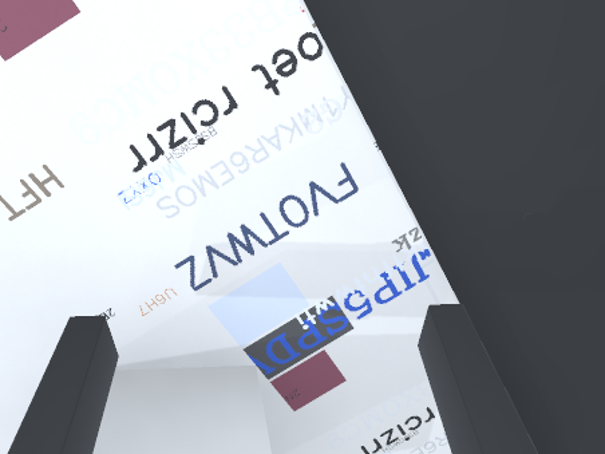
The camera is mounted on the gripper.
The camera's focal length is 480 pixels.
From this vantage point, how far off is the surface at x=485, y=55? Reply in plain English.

The distance between the lens and the surface at x=485, y=55 is 12.7 centimetres.

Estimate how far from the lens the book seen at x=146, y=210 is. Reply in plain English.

The book seen at x=146, y=210 sits 11.3 centimetres from the camera.

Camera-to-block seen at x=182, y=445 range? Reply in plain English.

The range from the camera to the block seen at x=182, y=445 is 11.2 centimetres.

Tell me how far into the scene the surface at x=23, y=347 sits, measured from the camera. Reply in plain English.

From the look of it, the surface at x=23, y=347 is 12.2 centimetres from the camera.

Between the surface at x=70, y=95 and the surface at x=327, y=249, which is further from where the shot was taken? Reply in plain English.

Of the surface at x=327, y=249 and the surface at x=70, y=95, the one farther from the camera is the surface at x=327, y=249.

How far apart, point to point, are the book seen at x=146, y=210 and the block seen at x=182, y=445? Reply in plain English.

The distance separating the book seen at x=146, y=210 and the block seen at x=182, y=445 is roughly 5.5 centimetres.

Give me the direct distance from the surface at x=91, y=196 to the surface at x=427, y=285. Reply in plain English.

The vector from the surface at x=91, y=196 to the surface at x=427, y=285 has a length of 9.4 centimetres.

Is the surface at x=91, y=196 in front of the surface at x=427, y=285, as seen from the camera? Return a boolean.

true

